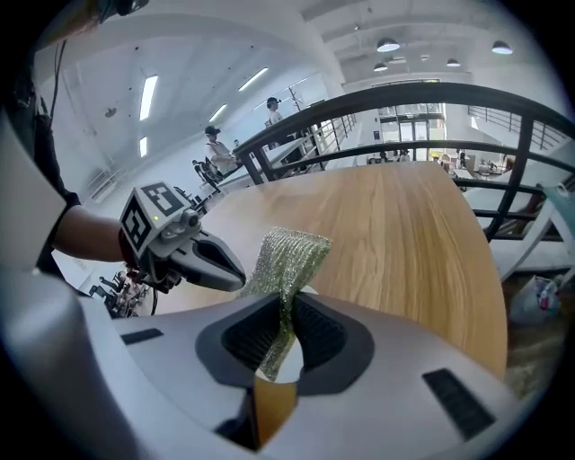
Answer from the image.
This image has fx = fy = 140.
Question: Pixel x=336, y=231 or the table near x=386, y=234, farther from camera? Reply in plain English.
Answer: Looking at pixel x=336, y=231 and the table near x=386, y=234, the one further back is pixel x=336, y=231.

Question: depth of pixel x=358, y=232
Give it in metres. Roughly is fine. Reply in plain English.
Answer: The camera is separated from pixel x=358, y=232 by 0.28 m.

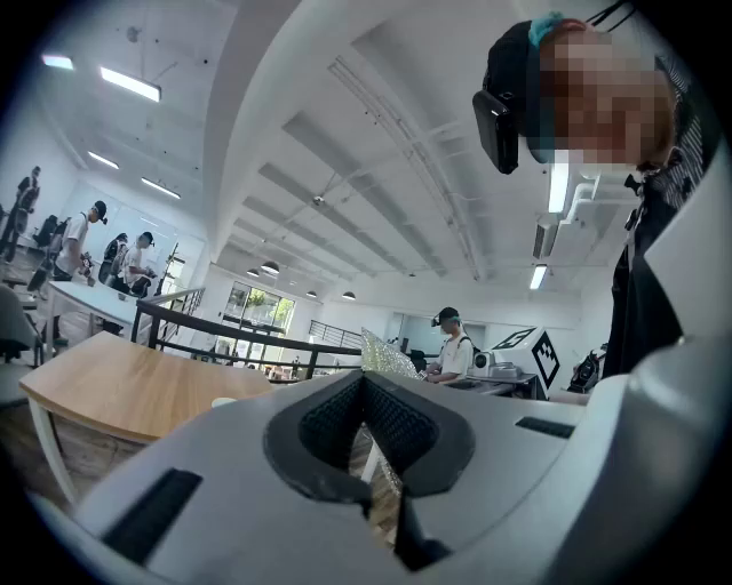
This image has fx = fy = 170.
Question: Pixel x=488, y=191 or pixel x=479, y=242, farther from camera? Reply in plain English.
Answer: Looking at pixel x=488, y=191 and pixel x=479, y=242, the one further back is pixel x=479, y=242.

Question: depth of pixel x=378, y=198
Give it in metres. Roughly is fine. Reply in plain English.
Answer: The camera is separated from pixel x=378, y=198 by 2.93 m.

